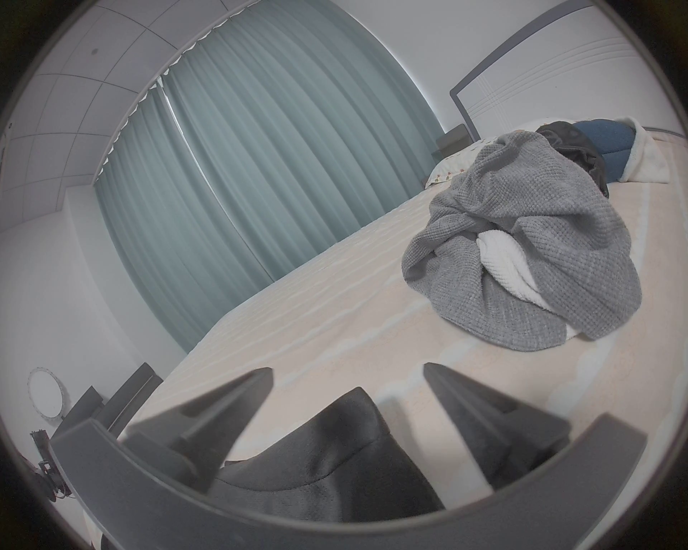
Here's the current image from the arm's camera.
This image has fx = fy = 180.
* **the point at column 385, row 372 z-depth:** 5.5 in
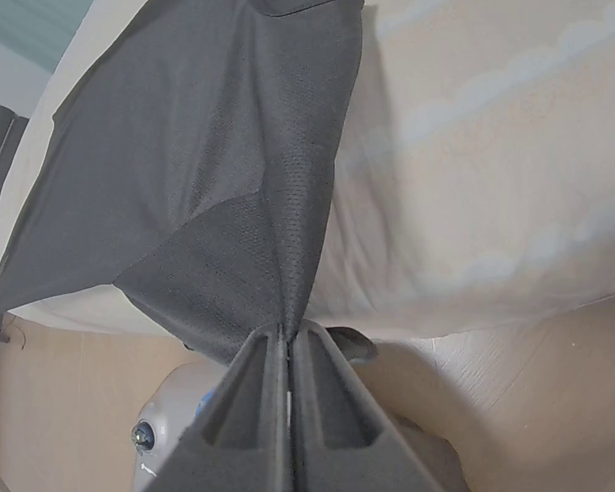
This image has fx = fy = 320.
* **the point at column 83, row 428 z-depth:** 37.8 in
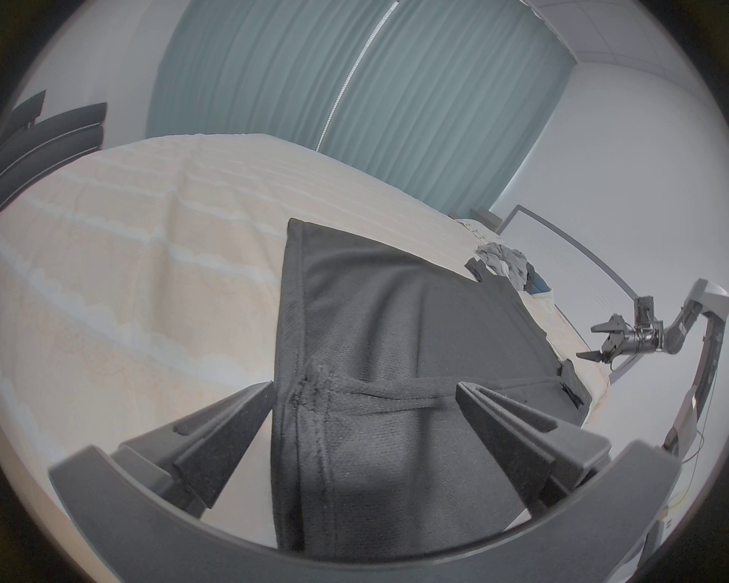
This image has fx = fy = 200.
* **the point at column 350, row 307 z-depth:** 6.0 in
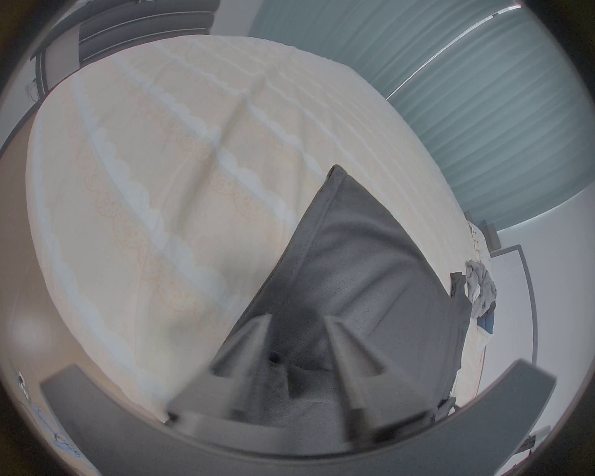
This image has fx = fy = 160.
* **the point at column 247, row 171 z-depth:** 4.9 in
